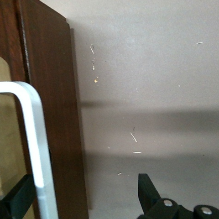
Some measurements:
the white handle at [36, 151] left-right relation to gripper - left
